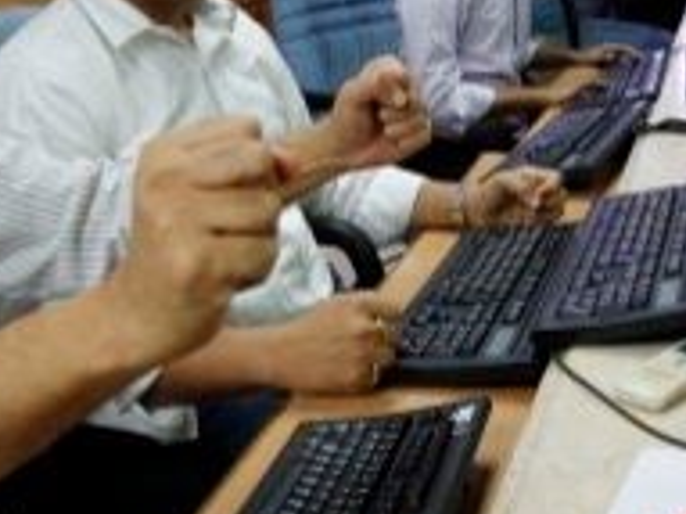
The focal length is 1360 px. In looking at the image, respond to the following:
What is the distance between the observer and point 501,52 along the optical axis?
3.47m

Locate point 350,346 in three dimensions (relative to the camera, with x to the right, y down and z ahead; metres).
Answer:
(0.01, 0.09, 1.34)

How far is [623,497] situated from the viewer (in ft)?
3.38

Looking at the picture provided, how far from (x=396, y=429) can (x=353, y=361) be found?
0.20 m

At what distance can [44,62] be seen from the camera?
1.70m

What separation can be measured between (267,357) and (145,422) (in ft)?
0.82

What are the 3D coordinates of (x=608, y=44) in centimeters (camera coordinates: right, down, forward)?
(86, -69, 433)

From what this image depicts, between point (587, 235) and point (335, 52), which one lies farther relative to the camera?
point (335, 52)

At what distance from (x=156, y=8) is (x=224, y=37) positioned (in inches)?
5.3

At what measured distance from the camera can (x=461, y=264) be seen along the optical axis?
1604 mm

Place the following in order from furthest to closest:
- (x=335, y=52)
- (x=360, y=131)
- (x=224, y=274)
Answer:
(x=335, y=52) → (x=360, y=131) → (x=224, y=274)

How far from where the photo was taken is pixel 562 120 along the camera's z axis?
245cm

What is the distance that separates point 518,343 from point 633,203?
451 mm

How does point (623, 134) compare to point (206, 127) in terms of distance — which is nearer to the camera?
point (206, 127)

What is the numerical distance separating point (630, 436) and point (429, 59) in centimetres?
209

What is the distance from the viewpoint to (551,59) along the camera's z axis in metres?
3.79

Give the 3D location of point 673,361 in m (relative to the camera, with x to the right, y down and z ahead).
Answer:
(0.31, 0.10, 1.26)

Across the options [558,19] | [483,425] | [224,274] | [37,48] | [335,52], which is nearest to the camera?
[224,274]

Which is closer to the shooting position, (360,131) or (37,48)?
(360,131)

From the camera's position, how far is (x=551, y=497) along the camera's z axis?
3.42ft

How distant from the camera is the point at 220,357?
1430 millimetres

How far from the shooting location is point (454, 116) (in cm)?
306

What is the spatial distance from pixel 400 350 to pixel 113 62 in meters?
0.65
